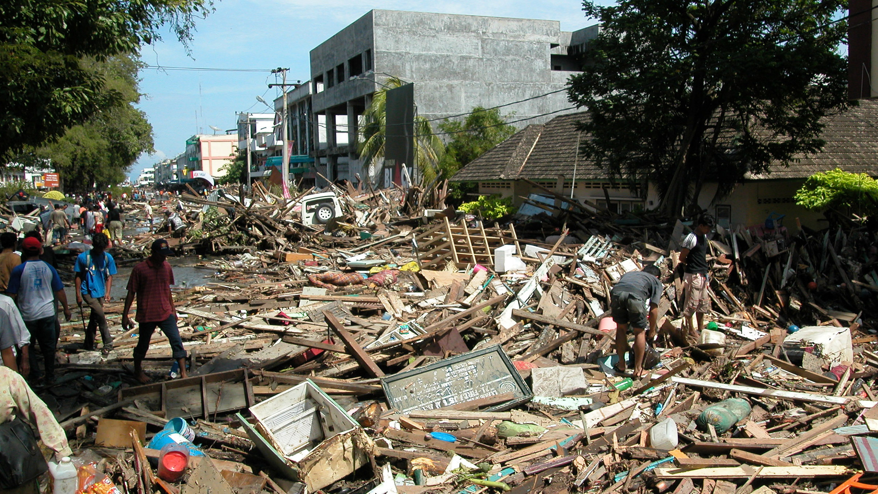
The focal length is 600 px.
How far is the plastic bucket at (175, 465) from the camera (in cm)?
496.1
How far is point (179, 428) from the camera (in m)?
5.750
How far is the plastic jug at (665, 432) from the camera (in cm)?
557.8
